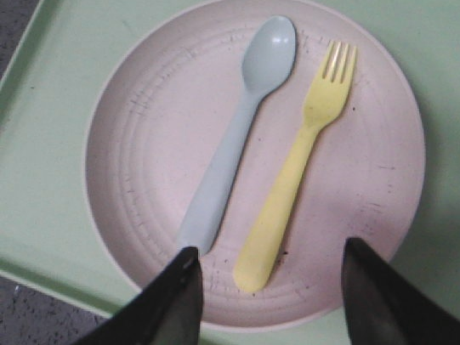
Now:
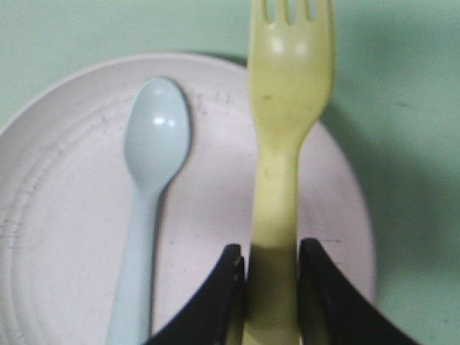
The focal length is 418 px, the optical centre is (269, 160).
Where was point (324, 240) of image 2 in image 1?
[380, 167]
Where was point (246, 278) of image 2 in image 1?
on the gripper
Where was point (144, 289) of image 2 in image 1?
[232, 166]
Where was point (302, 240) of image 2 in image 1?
on the gripper
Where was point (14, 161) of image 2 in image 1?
[162, 51]
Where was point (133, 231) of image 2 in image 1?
[232, 123]
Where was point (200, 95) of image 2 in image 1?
[307, 37]
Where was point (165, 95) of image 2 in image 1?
[284, 29]
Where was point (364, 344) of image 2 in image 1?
on the gripper
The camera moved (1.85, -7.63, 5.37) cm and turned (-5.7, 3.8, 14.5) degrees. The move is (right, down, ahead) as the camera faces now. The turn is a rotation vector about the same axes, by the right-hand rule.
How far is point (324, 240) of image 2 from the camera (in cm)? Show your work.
Match in image 1: (380, 167)
Lens distortion: small
With the camera's turn undone = (380, 167) rotated by (5.7, -3.8, -14.5) degrees = (345, 102)
Disparity in y = 102 - 240 = -138 px
Pixels from centre = 102 - 160 = -58 px
Depth = (focal length * move down - pixels from centre * move ahead) / disparity = (418 * (-7.63) - (-58) * 5.37) / (-138) = (-3189.34 - (-311.46)) / (-138) = -2877.88 / (-138) = 20.9 cm
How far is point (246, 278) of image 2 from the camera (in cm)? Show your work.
Match in image 1: it moves with the camera, so can't triangulate
Depth by eye ~ 10.2 cm
